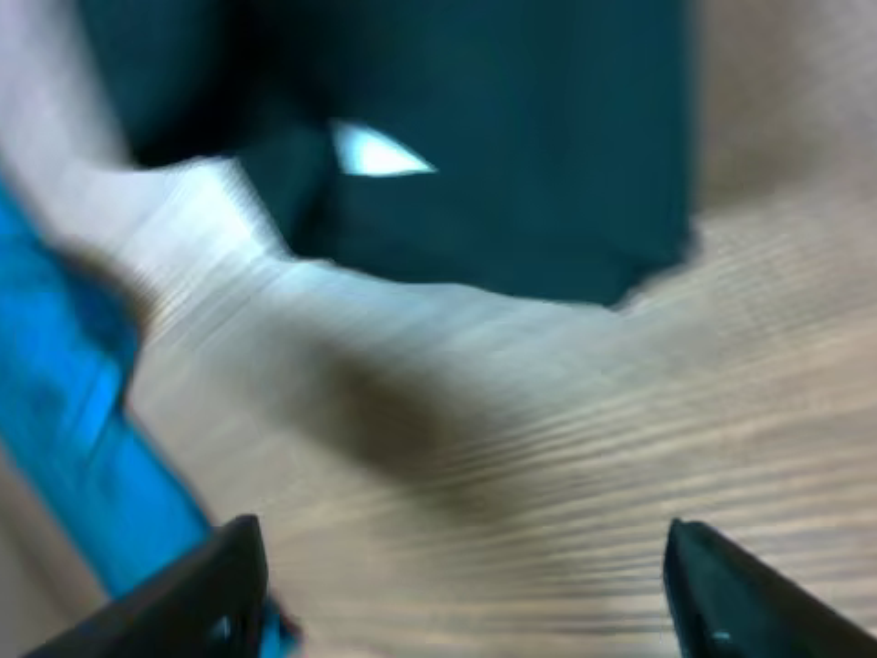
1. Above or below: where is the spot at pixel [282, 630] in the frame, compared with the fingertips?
below
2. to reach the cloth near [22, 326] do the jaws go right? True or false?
false
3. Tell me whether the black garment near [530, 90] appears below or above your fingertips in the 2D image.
above
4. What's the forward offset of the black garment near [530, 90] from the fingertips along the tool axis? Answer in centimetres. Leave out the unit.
13.6
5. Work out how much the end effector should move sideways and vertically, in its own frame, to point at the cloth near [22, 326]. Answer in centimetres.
32.1 left, 9.8 down
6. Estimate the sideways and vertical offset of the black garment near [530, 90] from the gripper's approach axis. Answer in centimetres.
1.6 right, 6.1 up
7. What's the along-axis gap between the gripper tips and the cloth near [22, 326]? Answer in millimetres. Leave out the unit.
300
